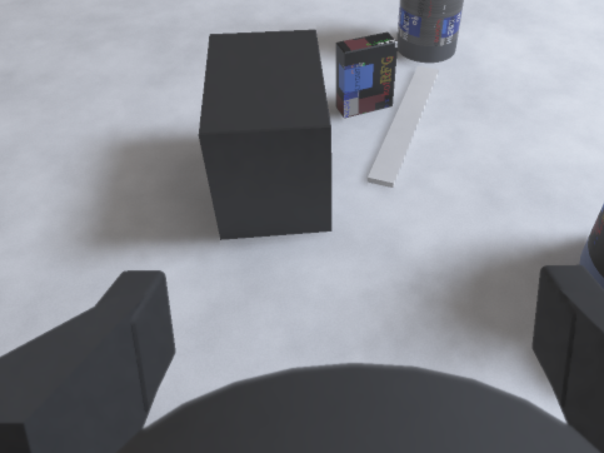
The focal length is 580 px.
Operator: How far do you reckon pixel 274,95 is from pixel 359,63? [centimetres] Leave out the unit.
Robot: 10.4
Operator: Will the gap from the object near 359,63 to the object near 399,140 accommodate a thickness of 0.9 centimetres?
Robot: no
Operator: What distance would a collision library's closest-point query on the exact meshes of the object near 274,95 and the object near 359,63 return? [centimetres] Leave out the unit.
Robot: 2.1
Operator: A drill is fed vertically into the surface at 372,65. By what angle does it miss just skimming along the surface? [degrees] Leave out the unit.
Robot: 0
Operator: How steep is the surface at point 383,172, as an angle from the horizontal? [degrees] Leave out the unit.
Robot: 0
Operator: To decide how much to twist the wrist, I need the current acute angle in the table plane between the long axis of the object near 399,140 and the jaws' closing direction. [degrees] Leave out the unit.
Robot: 72
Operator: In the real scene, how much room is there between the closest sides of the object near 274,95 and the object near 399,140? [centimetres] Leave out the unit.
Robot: 2.6
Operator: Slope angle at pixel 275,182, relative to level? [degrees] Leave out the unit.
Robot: 90
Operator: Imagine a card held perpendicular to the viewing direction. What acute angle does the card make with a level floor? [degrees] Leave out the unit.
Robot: 43
